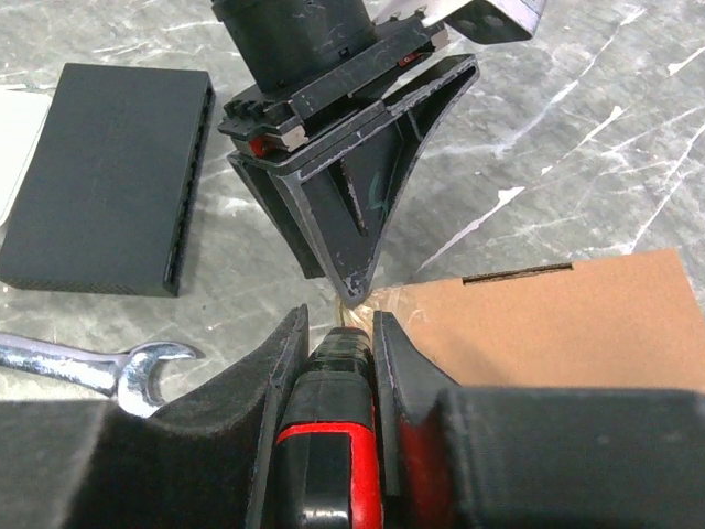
Tell me the distance from the viewpoint to point x=433, y=128. A rough figure will do. -> 21 cm
Tell me the distance from the viewpoint to point x=336, y=390. A rough figure will do. -> 9 cm
Tell me the distance from the viewpoint to point x=468, y=45. A rough figure will do. -> 38 cm
Tell me the distance from the viewpoint to point x=209, y=186. A rough figure will do. -> 33 cm
